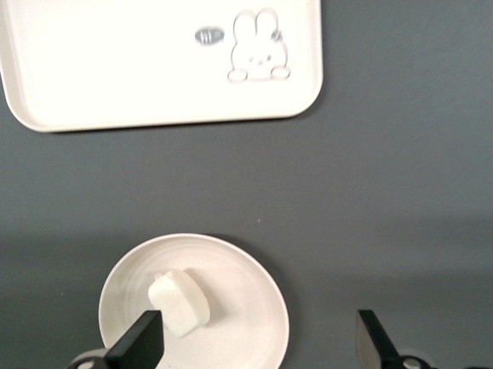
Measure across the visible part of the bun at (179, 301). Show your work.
Real size: about 6.1 cm
Edges: (163, 274), (196, 329)
Apparent size = sqrt((196 - 163)^2 + (329 - 274)^2) = 64 px
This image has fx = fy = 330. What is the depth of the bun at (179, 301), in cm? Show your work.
Distance from the camera = focal length * real size / apparent size = 330 * 6.1 / 64 = 31.5 cm
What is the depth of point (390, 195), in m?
0.334
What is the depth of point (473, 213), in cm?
33.4
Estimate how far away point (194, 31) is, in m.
0.312
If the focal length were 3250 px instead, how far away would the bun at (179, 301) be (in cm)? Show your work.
Distance from the camera = focal length * real size / apparent size = 3250 * 6.1 / 64 = 309.8 cm
